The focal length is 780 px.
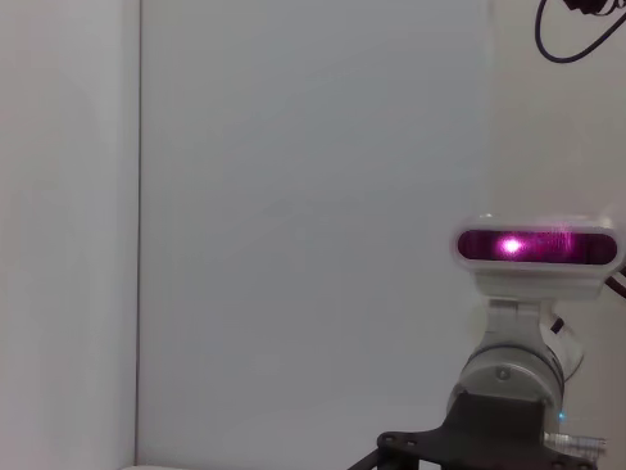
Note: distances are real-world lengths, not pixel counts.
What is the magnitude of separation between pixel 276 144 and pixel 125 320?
0.806 feet

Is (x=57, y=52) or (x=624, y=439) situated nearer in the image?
(x=57, y=52)

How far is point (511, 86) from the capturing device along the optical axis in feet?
4.781

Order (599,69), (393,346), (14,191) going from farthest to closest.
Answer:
(599,69) → (393,346) → (14,191)

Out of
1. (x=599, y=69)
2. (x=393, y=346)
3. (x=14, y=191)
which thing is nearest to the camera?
(x=14, y=191)

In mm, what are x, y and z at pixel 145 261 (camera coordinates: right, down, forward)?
(-183, 29, 853)

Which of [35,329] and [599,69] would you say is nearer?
[35,329]

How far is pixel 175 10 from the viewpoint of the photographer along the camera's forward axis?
0.844 m

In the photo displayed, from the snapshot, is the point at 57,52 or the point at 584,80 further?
the point at 584,80

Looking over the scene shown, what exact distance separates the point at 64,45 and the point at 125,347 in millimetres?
312

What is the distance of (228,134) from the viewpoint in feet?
2.735

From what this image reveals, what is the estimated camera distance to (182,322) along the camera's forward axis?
846 mm

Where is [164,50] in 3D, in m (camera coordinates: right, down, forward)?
(-0.159, -0.198, 0.847)

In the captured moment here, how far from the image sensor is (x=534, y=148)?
4.778 feet

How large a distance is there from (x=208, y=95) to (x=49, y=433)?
1.240 ft

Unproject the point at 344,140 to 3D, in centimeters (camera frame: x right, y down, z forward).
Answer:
(3.2, -9.7, 80.9)

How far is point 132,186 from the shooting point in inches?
32.95

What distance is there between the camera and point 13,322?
63.4 centimetres

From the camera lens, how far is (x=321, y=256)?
81.6cm

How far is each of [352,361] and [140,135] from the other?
0.335 metres

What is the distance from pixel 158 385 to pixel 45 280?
22.3 cm

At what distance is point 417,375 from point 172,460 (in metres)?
0.285

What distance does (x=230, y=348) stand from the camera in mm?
837
